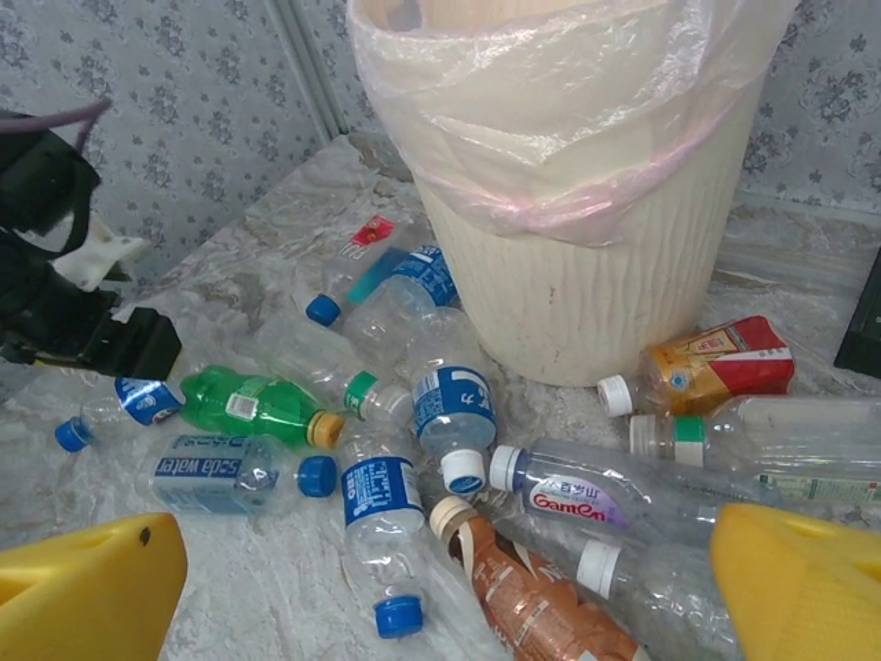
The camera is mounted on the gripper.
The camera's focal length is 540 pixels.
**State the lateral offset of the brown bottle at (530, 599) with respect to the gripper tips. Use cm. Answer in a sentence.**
The TCP must translate sideways to align with the brown bottle at (530, 599), by 5.0 centimetres to the right.

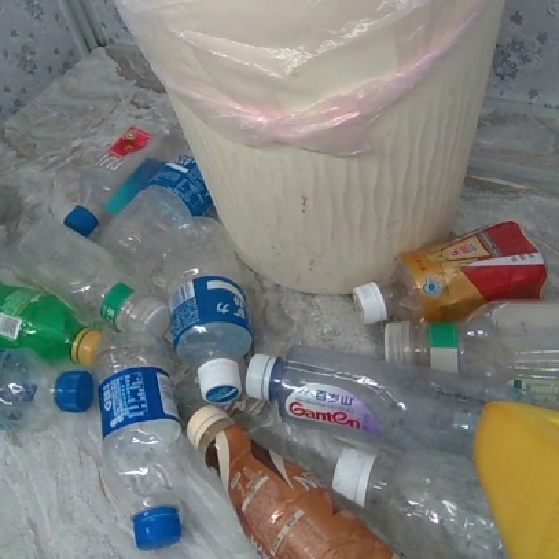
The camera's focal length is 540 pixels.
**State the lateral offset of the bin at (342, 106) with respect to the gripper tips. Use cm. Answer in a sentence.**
The TCP must translate sideways to align with the bin at (342, 106), by 7.5 centimetres to the right.

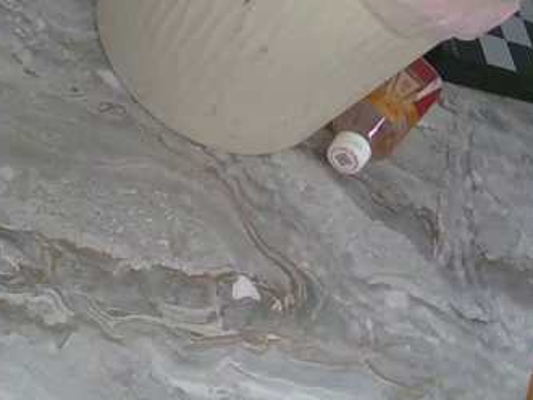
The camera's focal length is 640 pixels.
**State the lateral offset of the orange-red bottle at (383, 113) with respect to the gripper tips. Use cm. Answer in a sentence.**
The TCP must translate sideways to align with the orange-red bottle at (383, 113), by 14.0 centimetres to the right.

